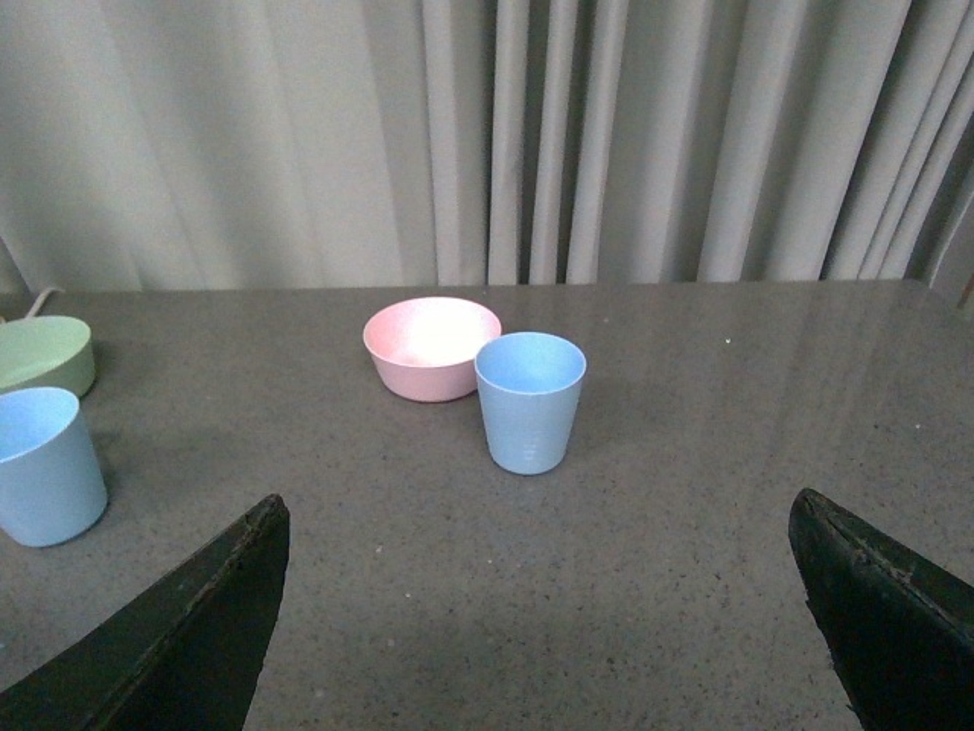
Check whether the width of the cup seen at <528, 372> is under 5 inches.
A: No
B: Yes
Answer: B
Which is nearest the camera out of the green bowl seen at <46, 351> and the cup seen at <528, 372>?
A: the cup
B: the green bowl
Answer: A
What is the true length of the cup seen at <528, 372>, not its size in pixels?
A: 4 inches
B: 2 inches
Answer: A
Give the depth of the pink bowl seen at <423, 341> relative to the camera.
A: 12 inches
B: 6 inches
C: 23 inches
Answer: C
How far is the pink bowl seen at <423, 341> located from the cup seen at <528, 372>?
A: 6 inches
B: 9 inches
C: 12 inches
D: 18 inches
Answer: A
